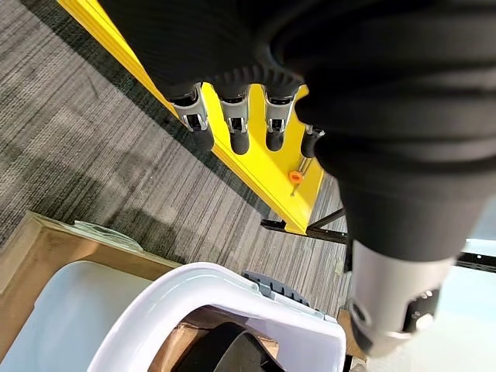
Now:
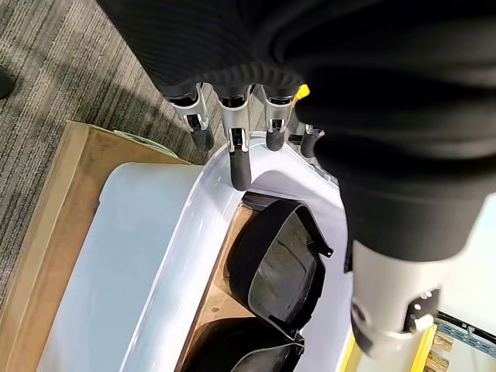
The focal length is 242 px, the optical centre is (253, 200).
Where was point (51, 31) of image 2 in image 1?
[33, 130]
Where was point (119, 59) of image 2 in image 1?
[97, 155]
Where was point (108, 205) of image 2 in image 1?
[41, 313]
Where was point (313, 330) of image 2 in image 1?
out of view
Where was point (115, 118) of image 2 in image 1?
[79, 208]
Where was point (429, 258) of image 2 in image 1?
on the gripper
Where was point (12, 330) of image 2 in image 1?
out of view
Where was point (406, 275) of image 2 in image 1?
on the gripper
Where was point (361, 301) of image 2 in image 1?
on the gripper
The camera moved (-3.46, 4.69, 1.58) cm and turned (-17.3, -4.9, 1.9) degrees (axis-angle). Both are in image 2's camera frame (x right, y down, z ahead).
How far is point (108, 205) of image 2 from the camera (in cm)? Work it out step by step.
Match in image 1: (41, 313)
Lens distortion: small
Corrected for the turn = (41, 313) rotated by (17.3, 4.9, -1.9) degrees = (93, 234)
Disparity in y = 234 - 205 = 29 px
Pixels from centre = 234 - 200 = 34 px
Depth = (focal length * move down - pixels from centre * move ahead) / disparity = (242 * 4.69 - 34 * 1.58) / 29 = (1134.98 - 53.72) / 29 = 1081.26 / 29 = 37.3 cm
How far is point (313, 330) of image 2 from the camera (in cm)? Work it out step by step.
Match in image 1: out of view, so can't triangulate
Estimated depth ~ 50.2 cm
